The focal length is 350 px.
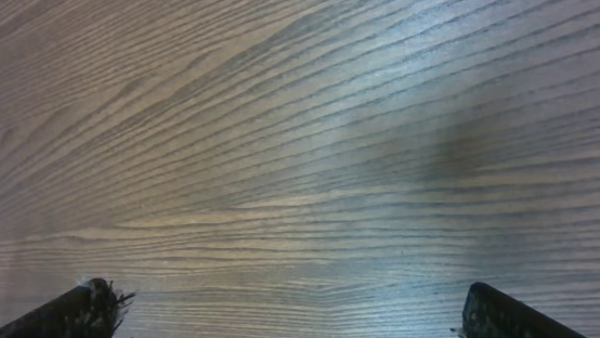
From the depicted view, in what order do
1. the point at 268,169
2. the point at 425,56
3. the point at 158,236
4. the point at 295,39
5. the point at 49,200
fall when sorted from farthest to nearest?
the point at 49,200, the point at 158,236, the point at 268,169, the point at 295,39, the point at 425,56

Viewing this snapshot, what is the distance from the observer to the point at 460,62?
0.686ft

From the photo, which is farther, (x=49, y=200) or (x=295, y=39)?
(x=49, y=200)

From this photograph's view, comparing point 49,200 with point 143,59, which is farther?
point 49,200

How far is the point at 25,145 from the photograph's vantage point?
364mm

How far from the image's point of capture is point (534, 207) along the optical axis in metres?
0.211

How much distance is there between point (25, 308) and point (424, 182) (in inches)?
19.60

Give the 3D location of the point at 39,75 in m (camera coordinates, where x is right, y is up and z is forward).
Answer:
(-0.252, 0.091, 0.334)

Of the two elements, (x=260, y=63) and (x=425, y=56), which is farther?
(x=260, y=63)

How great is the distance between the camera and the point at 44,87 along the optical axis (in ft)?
1.099

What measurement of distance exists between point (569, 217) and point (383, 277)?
12.0cm

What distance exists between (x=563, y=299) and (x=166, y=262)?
0.309m

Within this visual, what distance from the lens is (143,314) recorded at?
355mm

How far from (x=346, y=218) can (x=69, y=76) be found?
282 millimetres

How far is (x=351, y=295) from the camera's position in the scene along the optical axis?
10.49 inches

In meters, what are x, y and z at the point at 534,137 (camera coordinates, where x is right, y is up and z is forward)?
(0.136, 0.018, 0.204)

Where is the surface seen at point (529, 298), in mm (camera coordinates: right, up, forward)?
(146, -82, 223)

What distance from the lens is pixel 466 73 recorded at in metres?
0.209

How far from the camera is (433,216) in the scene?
9.18 inches

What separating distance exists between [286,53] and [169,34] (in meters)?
0.101

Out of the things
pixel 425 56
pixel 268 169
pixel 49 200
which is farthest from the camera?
pixel 49 200

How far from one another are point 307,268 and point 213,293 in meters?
0.098

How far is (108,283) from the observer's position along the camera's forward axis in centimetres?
36.3
